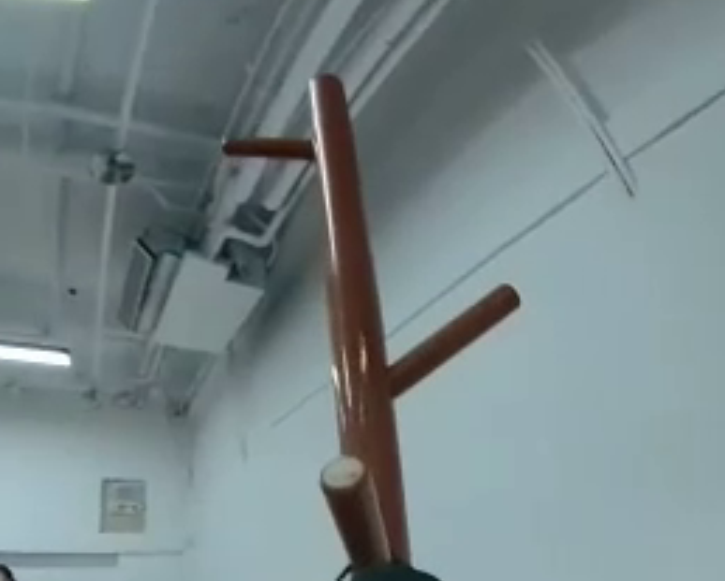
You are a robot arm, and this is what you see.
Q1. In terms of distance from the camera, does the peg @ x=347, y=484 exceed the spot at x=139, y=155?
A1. no

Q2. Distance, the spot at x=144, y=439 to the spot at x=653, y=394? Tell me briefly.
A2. I get 14.2 feet.

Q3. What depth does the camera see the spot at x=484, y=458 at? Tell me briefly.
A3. The camera is 3.6 feet from the spot at x=484, y=458.

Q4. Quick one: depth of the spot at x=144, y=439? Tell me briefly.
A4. About 12.5 feet.

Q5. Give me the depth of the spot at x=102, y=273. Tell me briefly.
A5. About 7.5 feet.

